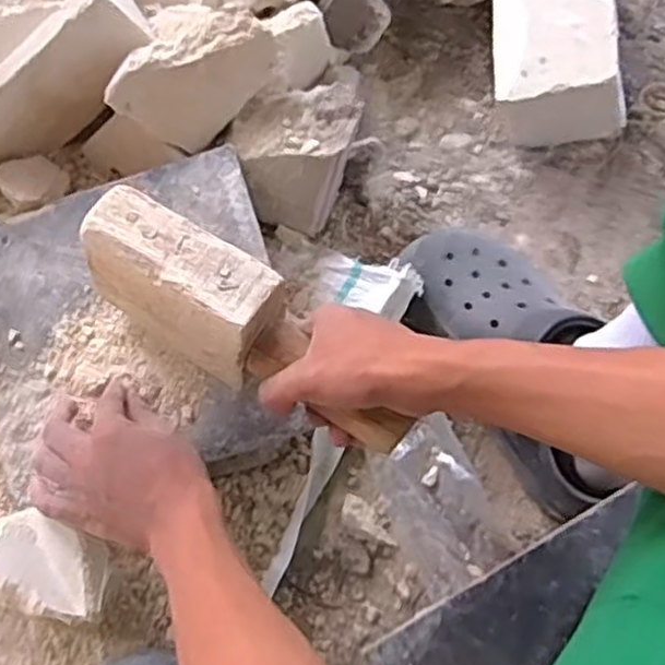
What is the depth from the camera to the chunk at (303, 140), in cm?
70.8
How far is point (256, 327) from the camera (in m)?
0.51
